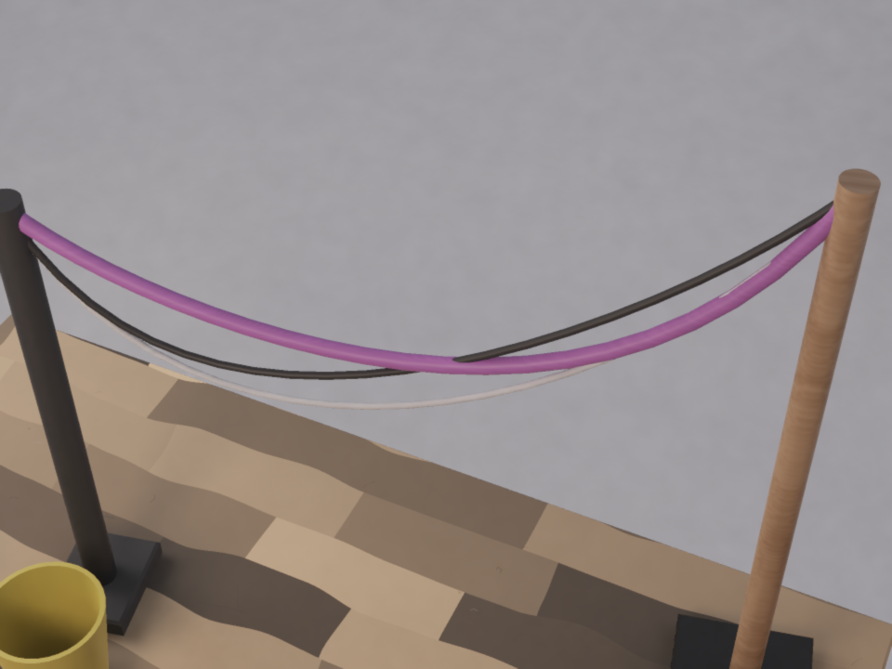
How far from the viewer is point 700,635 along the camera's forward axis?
3.124 feet

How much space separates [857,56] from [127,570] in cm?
221.4

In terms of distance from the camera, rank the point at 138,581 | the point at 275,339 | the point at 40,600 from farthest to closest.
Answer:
the point at 138,581, the point at 40,600, the point at 275,339

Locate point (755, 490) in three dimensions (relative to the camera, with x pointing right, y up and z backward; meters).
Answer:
(0.429, -0.216, -2.049)

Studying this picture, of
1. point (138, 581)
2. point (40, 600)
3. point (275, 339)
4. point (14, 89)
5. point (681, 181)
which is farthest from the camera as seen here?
point (14, 89)

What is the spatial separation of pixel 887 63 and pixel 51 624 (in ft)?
7.51

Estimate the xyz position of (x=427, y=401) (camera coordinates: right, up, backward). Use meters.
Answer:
(-0.010, -0.037, -0.802)

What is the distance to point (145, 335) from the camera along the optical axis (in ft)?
2.68

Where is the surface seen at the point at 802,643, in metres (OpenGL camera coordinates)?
(0.228, -0.198, -0.947)

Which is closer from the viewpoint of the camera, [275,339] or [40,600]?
[275,339]

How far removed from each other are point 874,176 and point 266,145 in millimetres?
2072

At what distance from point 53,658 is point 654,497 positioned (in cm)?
129.0

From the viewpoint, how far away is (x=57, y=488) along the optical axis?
1.06 metres

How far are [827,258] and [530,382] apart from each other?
0.578 ft

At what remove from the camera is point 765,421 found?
2144mm

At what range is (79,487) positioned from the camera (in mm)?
915

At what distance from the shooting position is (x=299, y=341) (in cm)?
78.9

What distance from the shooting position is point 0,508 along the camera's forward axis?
3.448ft

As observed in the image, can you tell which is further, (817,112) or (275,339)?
(817,112)

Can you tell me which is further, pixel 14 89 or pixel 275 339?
pixel 14 89

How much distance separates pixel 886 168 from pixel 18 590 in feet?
6.62

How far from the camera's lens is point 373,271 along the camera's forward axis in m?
2.39

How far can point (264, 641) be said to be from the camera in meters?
0.97
